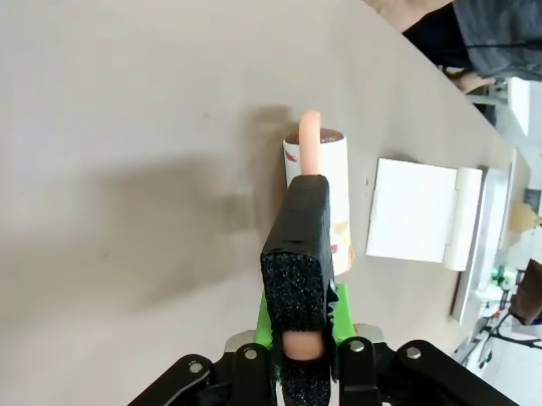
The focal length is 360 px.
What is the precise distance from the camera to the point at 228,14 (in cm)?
20.4

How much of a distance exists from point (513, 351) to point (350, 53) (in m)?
4.18

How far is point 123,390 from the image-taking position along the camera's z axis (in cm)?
19.3

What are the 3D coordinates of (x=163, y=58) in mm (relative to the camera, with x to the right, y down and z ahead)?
(-59, -79, 181)

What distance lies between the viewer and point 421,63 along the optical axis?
15.91 inches

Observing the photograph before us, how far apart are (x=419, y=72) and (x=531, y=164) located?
3828 mm

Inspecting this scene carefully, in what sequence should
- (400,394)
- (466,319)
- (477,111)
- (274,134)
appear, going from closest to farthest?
(400,394)
(274,134)
(477,111)
(466,319)

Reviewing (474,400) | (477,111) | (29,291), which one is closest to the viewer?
(474,400)

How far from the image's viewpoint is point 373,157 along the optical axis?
0.35 metres

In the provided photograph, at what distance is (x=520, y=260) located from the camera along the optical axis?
3047mm

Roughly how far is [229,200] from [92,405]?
0.518 feet

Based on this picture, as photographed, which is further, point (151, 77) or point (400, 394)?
point (151, 77)

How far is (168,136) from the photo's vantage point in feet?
0.63

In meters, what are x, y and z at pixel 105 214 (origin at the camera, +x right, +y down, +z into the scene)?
(-0.085, 0.005, 0.174)

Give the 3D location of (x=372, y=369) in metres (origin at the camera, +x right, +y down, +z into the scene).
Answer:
(0.028, 0.046, 0.090)

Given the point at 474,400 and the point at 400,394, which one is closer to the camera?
the point at 474,400

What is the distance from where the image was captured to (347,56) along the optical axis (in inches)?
11.65

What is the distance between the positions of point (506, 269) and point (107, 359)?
3.20 metres

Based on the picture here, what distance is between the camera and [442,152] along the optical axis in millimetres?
496

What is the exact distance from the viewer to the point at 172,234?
20.5 cm

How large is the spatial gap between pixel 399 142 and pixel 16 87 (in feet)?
1.21

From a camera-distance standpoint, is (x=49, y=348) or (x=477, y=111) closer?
(x=49, y=348)

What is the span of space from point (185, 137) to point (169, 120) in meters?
0.01
